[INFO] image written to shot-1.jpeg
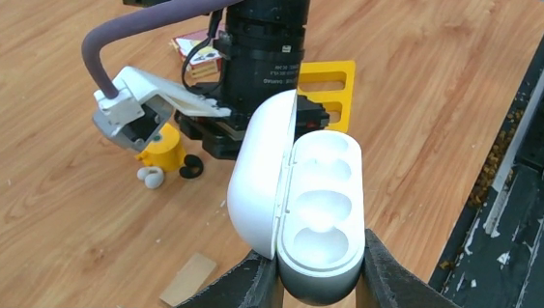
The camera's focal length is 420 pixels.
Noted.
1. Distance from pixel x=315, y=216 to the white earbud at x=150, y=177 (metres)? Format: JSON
{"value_m": 0.348}
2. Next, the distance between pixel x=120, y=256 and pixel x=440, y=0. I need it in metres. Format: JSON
{"value_m": 0.583}
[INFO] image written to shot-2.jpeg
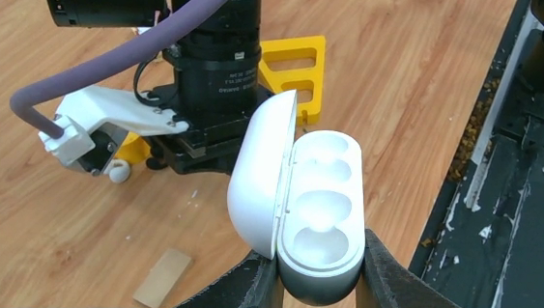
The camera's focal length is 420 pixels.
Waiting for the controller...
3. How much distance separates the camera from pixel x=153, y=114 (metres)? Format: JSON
{"value_m": 0.286}
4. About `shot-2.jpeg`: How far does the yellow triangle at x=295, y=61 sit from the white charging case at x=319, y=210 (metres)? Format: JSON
{"value_m": 0.419}
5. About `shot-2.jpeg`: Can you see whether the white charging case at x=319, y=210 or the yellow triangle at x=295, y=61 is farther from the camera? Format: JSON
{"value": "yellow triangle"}
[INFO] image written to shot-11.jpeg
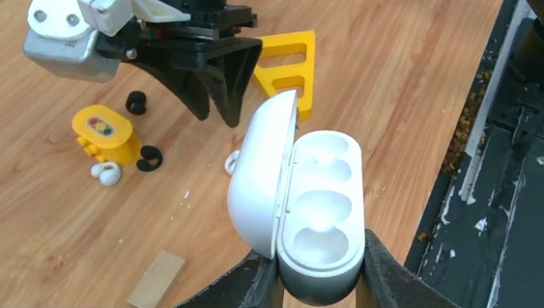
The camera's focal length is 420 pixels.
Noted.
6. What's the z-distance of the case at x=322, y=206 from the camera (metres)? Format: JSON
{"value_m": 0.119}
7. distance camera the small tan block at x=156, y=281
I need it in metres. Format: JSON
{"value_m": 0.350}
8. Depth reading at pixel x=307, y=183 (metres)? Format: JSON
{"value_m": 0.125}
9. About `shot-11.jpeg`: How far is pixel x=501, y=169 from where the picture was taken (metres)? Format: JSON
{"value_m": 0.404}
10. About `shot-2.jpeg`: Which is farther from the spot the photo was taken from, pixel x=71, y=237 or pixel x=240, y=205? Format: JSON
{"value": "pixel x=71, y=237"}
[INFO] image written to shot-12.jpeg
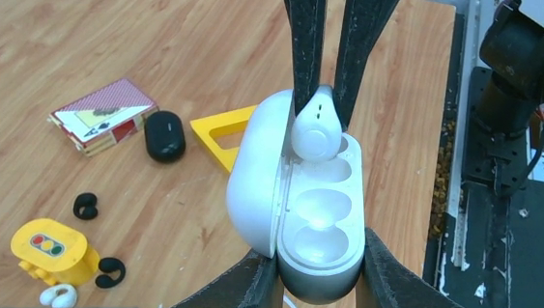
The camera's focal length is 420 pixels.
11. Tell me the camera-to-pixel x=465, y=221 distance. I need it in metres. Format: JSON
{"value_m": 0.403}
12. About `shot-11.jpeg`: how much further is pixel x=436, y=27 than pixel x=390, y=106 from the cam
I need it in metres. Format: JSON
{"value_m": 0.075}
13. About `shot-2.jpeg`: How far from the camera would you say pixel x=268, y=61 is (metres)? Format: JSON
{"value_m": 0.515}
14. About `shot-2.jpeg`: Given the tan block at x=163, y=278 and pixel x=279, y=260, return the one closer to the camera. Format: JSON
{"value": "pixel x=279, y=260"}
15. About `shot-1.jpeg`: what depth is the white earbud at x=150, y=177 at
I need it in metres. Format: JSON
{"value_m": 0.435}
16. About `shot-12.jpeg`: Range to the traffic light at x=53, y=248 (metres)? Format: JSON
{"value_m": 0.356}
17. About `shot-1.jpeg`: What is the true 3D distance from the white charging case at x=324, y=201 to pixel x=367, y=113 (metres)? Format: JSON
{"value_m": 0.399}
